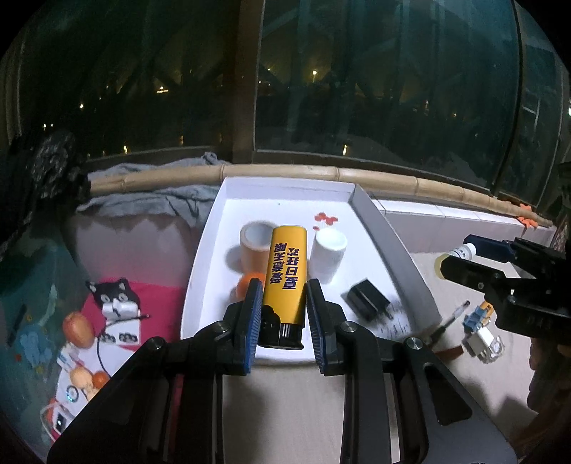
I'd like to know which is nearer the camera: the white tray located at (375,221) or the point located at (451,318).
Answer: the point located at (451,318)
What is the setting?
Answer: It is an indoor space with a pale work surface in front of large, dark windows.
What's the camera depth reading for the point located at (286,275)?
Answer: 4.9 inches
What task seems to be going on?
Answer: A gripper seems to be moving a black-and-yellow item into or out of a white tray.
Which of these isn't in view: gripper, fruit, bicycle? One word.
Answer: Bicycle
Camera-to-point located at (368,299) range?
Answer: 8.5 inches
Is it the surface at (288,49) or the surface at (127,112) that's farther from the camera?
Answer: the surface at (127,112)
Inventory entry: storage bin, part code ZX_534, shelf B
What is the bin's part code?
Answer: The bin's part code is ZX_534.
